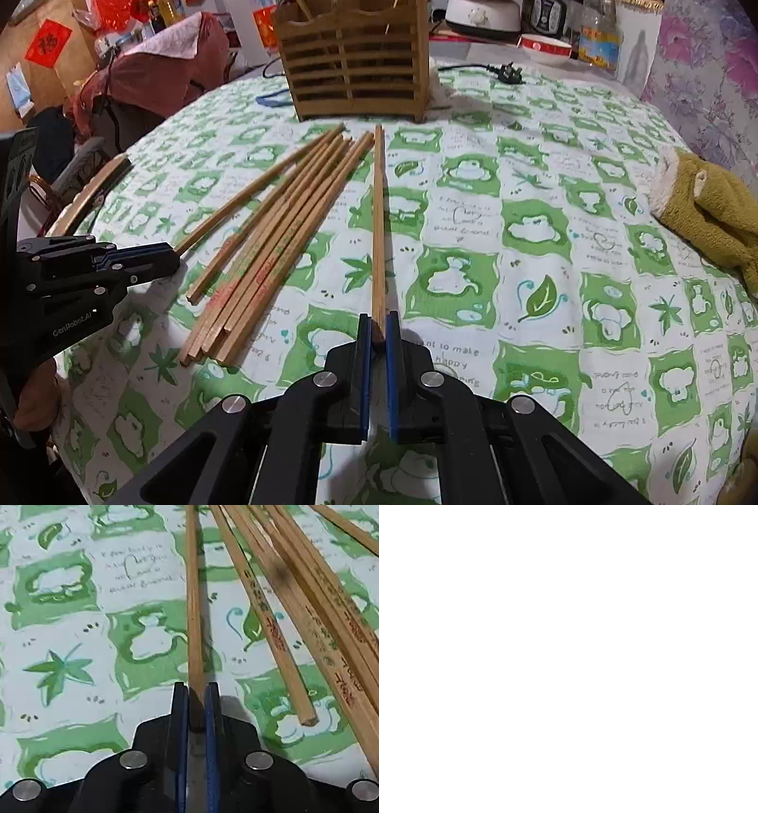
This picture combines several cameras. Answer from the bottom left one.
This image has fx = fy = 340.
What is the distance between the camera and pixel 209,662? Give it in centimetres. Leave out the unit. 14.4
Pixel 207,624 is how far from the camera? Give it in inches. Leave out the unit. 6.1
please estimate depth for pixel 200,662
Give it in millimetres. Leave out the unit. 140
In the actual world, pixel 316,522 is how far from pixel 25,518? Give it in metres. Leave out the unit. 0.193
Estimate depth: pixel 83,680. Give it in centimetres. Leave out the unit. 13.9
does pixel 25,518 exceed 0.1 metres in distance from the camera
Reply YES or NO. YES.
